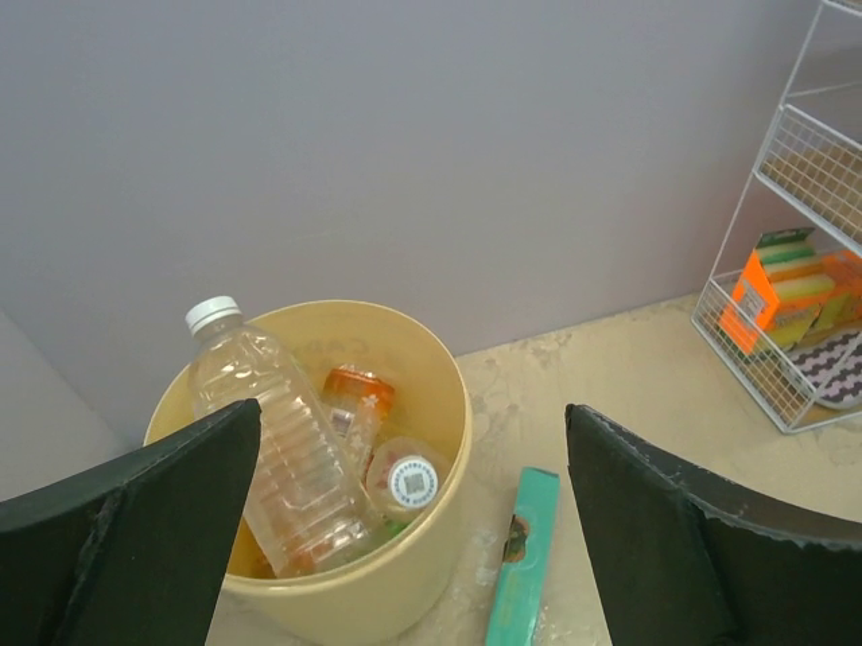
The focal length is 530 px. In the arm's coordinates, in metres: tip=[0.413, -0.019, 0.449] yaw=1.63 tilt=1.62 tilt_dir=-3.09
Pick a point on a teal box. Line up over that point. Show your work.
Teal box: at (519, 584)
Where the gripper would land: below the image
Gap right in the image ≈ 0.054 m
Gap up in the image ≈ 0.082 m
Image right, in the arm's axes = (cos(yaw), sin(yaw)) = (cos(1.63), sin(1.63)) = (-0.059, 0.998)
Image up, in the arm's axes = (-sin(yaw), cos(yaw)) = (-0.998, -0.059)
Move = gap right · image right + gap up · image up = 0.054 · (-0.059, 0.998) + 0.082 · (-0.998, -0.059) = (-0.085, 0.049) m
Target = tip + move = (0.413, -0.019) + (-0.085, 0.049) = (0.328, 0.030) m
Distance to move = √((-0.085)² + 0.049²) = 0.098 m
Lined up before the move (within 0.02 m)? 0.098 ≥ 0.02, so no
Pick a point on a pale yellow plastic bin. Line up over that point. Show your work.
Pale yellow plastic bin: at (369, 599)
Where the gripper would land: below the image
Gap right in the image ≈ -0.057 m
Gap up in the image ≈ 0.032 m
Image right, in the arm's axes = (cos(yaw), sin(yaw)) = (cos(1.63), sin(1.63)) = (-0.059, 0.998)
Image up, in the arm's axes = (-sin(yaw), cos(yaw)) = (-0.998, -0.059)
Move = gap right · image right + gap up · image up = -0.057 · (-0.059, 0.998) + 0.032 · (-0.998, -0.059) = (-0.029, -0.059) m
Target = tip + move = (0.413, -0.019) + (-0.029, -0.059) = (0.384, -0.078) m
Distance to move = √((-0.029)² + (-0.059)²) = 0.066 m
Lined up before the move (within 0.02 m)? 0.066 ≥ 0.02, so no
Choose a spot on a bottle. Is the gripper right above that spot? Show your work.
Bottle: at (313, 518)
Where the gripper would land: below the image
Gap right in the image ≈ -0.095 m
Gap up in the image ≈ 0.075 m
Image right, in the arm's axes = (cos(yaw), sin(yaw)) = (cos(1.63), sin(1.63)) = (-0.059, 0.998)
Image up, in the arm's axes = (-sin(yaw), cos(yaw)) = (-0.998, -0.059)
Move = gap right · image right + gap up · image up = -0.095 · (-0.059, 0.998) + 0.075 · (-0.998, -0.059) = (-0.069, -0.099) m
Target = tip + move = (0.413, -0.019) + (-0.069, -0.099) = (0.344, -0.118) m
Distance to move = √((-0.069)² + (-0.099)²) = 0.121 m
Lined up (within 0.02 m)? 0.121 ≥ 0.02, so no
